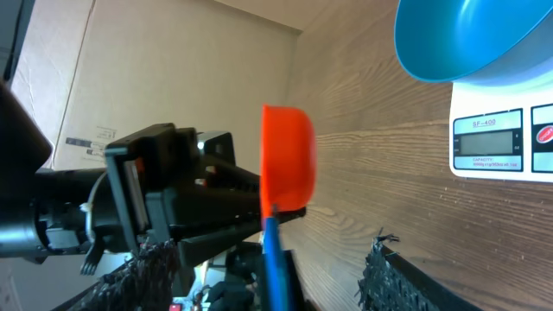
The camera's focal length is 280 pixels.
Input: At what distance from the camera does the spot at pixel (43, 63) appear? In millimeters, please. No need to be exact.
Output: It's about 721 millimetres away.
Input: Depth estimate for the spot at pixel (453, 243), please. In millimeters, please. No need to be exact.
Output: Estimated at 307 millimetres.
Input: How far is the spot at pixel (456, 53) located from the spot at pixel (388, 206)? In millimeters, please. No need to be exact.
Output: It comes to 222 millimetres.
